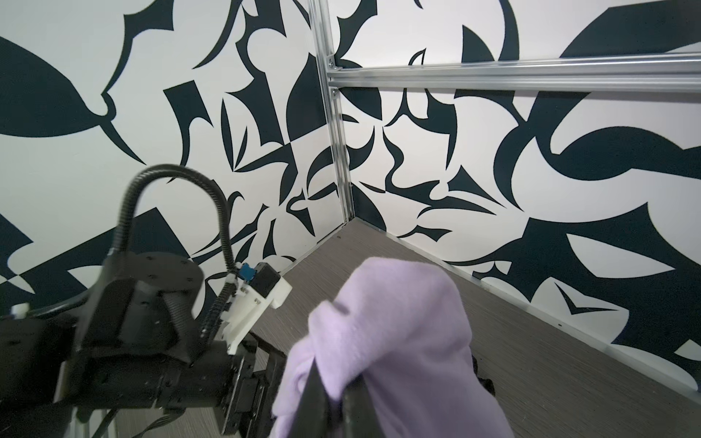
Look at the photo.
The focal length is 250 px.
(1) What depth does the camera see the spot at pixel (123,311) at?
(a) 0.80 meters
(b) 0.38 meters
(c) 0.18 meters
Solution: (c) 0.18 meters
(2) Which of the spot at pixel (342,177) and the spot at pixel (222,164) is the camera farther from?
(a) the spot at pixel (342,177)
(b) the spot at pixel (222,164)
Solution: (a) the spot at pixel (342,177)
(3) Estimate depth: the spot at pixel (626,407).
(a) 0.14 meters
(b) 0.37 meters
(c) 0.23 meters
(d) 0.60 meters
Solution: (b) 0.37 meters
(4) Give me the depth of the spot at pixel (114,154).
(a) 0.27 meters
(b) 0.42 meters
(c) 0.17 meters
(d) 0.67 meters
Solution: (b) 0.42 meters
(5) What's the z-distance of the spot at pixel (313,210) from the camera?
(a) 0.37 meters
(b) 0.78 meters
(c) 0.17 meters
(d) 1.65 meters
Solution: (b) 0.78 meters
